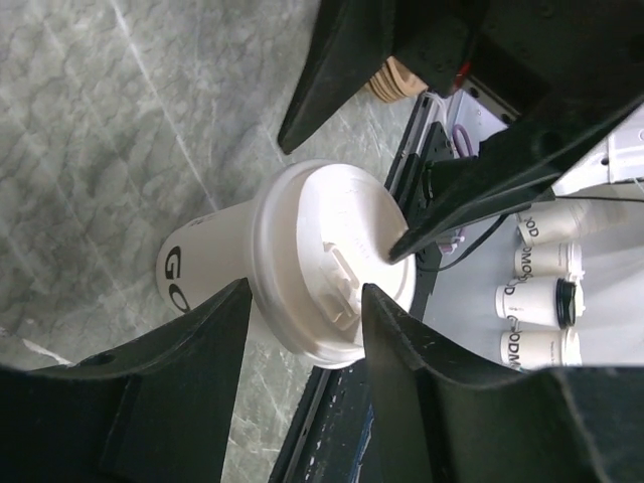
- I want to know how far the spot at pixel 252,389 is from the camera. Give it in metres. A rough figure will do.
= 0.27
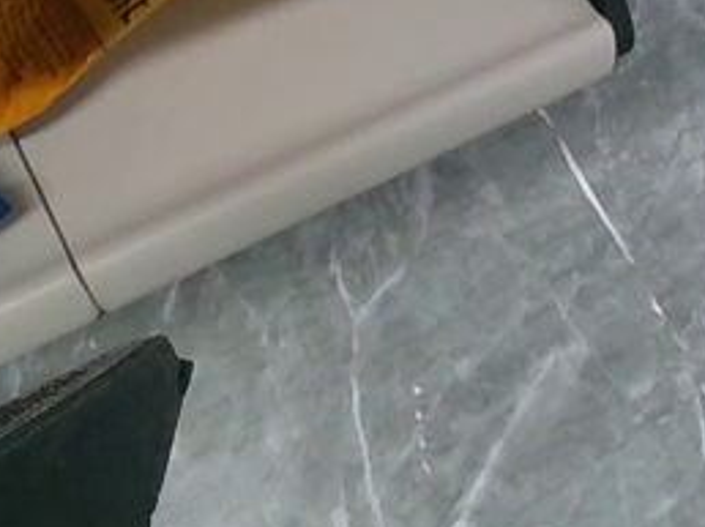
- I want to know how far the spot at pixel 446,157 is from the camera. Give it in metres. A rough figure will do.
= 0.45
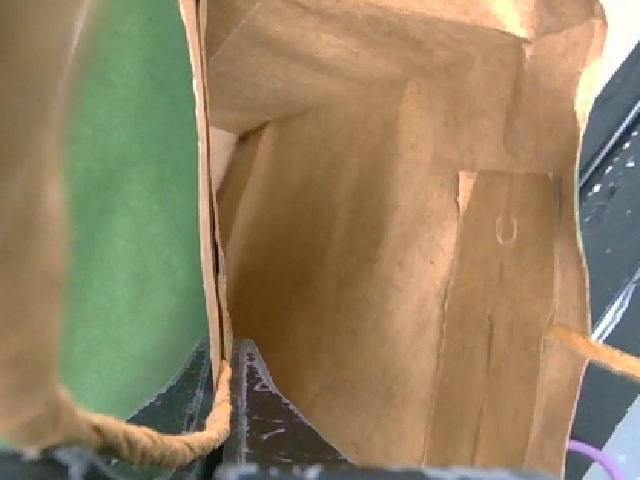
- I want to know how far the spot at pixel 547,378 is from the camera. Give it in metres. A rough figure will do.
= 0.18
